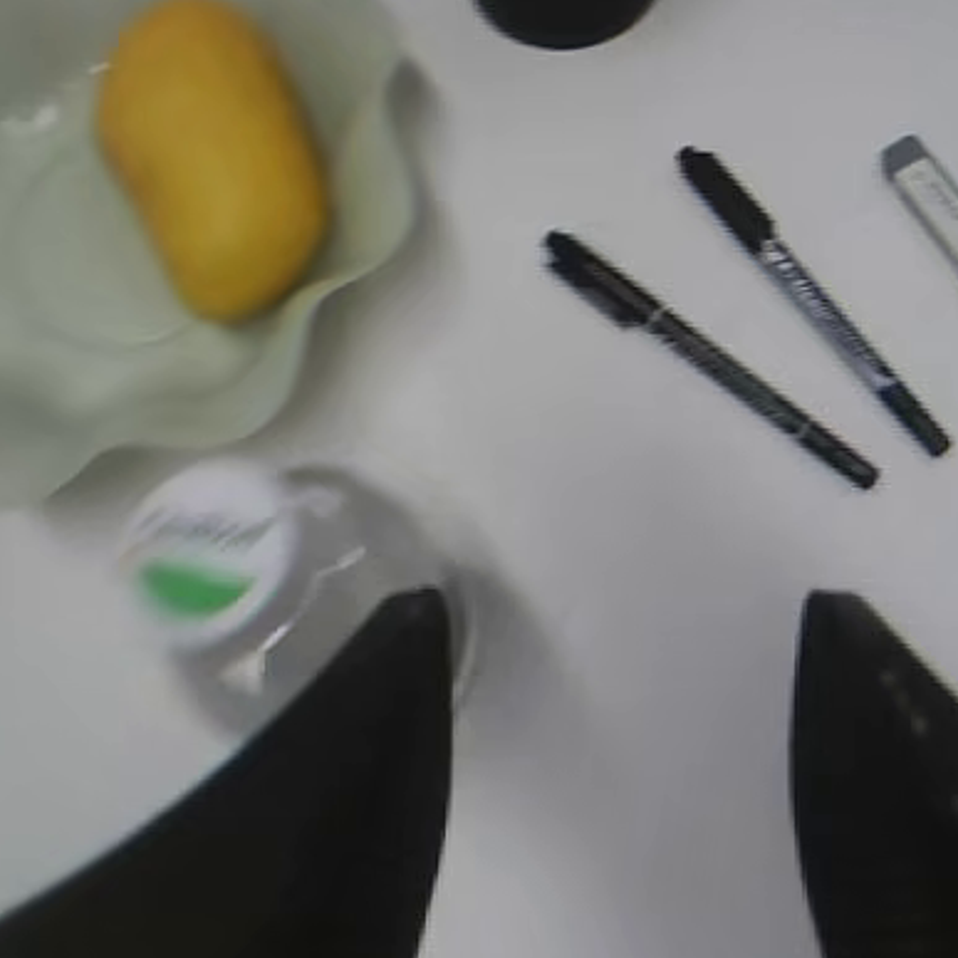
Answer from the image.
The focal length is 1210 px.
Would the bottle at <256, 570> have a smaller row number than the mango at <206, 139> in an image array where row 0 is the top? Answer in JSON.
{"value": "no"}
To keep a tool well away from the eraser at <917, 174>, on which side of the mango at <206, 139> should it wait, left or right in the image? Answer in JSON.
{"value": "left"}
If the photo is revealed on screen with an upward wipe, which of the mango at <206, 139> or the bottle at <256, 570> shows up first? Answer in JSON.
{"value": "the bottle"}
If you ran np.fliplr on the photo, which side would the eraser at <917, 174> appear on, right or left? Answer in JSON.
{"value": "left"}
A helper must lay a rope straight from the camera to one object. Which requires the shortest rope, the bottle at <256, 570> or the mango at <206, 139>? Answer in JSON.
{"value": "the bottle"}
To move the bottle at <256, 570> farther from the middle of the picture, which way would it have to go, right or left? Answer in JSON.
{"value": "left"}
